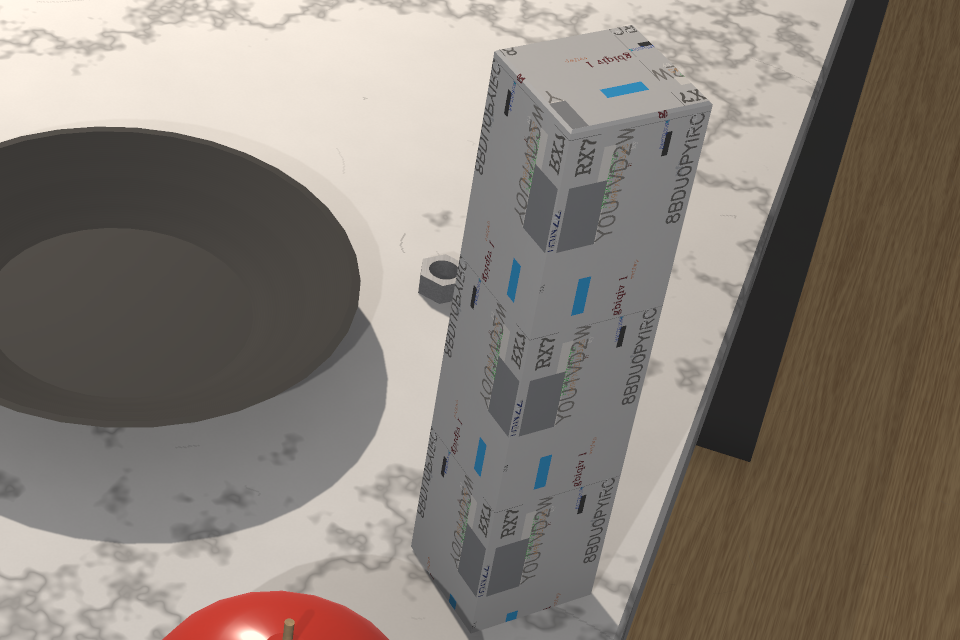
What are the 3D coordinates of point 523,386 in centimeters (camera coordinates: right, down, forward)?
(1.2, 1.8, 58.5)

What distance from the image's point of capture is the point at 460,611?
25.56 inches

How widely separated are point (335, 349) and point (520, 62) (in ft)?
0.69

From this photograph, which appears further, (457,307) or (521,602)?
(521,602)

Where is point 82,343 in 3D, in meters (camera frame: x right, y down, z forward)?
(-0.132, 0.008, 0.717)

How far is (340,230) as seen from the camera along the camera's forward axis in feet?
2.47

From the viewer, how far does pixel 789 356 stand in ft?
5.92

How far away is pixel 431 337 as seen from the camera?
751 mm

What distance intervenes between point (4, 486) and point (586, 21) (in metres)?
0.37

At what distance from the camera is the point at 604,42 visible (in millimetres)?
565

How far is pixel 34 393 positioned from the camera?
0.69 m

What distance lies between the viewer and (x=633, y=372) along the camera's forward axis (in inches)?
23.83

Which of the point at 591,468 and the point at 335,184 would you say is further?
the point at 335,184

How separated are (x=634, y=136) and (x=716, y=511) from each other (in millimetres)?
1129

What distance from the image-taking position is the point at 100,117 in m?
0.82

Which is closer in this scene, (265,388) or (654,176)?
(654,176)

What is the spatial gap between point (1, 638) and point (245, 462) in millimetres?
104
